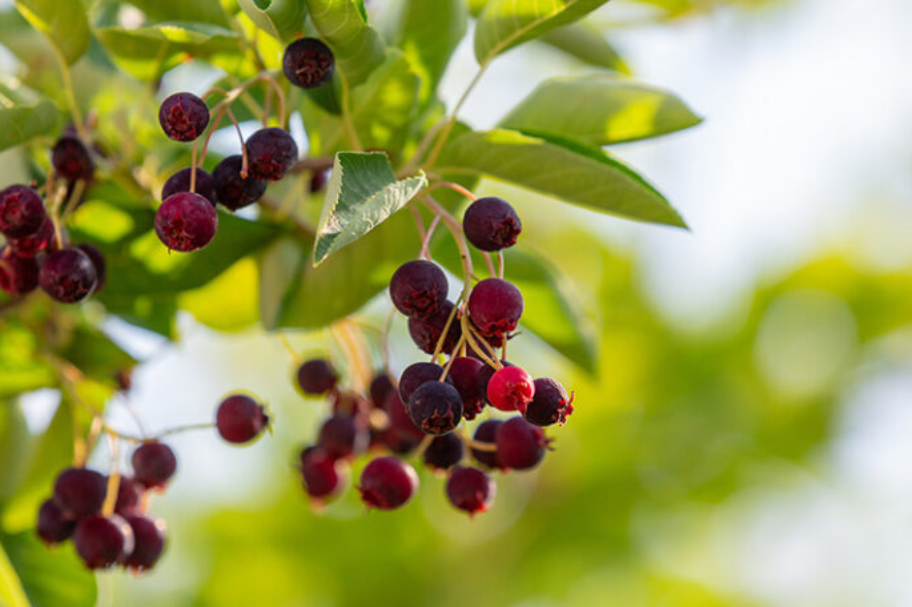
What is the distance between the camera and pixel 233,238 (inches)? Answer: 11.5 in
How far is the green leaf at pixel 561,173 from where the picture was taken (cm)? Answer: 26.4 cm
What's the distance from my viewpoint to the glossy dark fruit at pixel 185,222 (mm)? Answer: 243 mm
